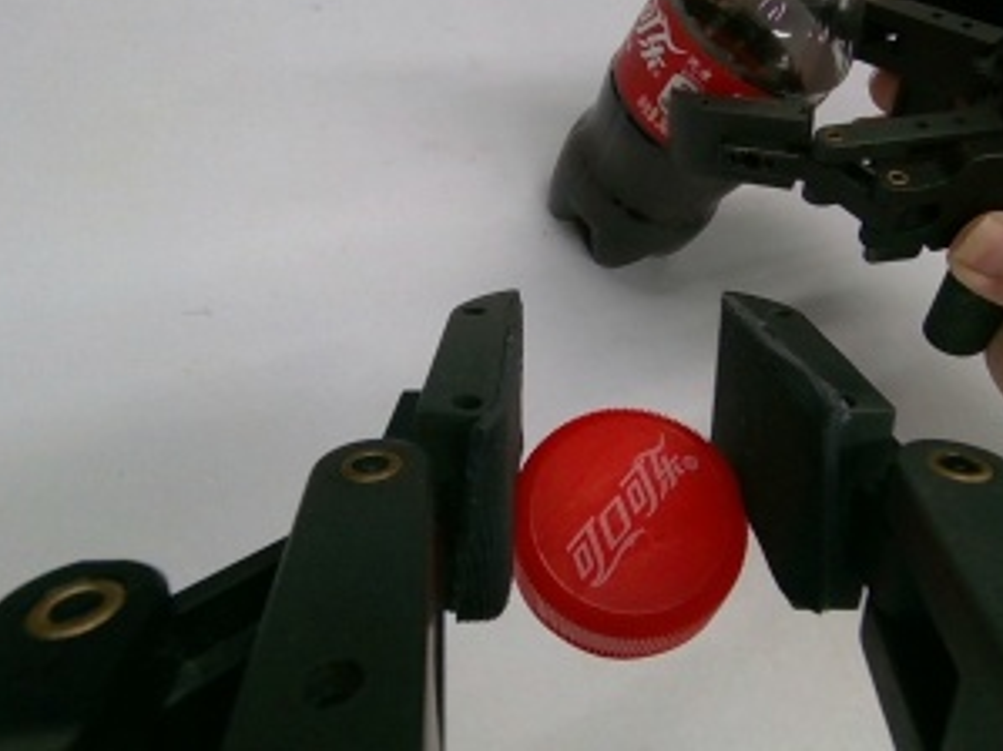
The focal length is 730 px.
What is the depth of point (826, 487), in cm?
8.0
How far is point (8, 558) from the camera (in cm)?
17.0
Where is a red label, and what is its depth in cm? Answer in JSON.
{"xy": [665, 62], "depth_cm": 21.4}
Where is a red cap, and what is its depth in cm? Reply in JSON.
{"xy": [632, 524], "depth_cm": 9.2}
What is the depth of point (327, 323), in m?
0.227
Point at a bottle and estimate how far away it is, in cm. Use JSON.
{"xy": [749, 18], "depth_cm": 20.4}
